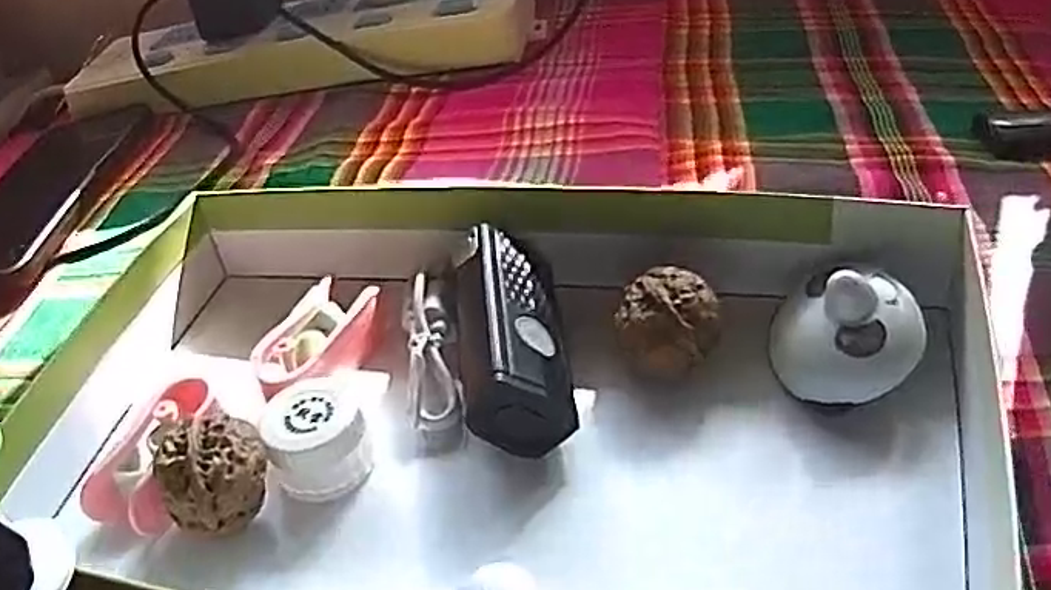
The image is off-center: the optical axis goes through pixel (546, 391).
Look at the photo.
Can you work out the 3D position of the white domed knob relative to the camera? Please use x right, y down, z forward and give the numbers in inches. [2.9, -0.6, 8.9]
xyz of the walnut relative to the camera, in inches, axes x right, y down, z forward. [-3.1, 0.8, 8.3]
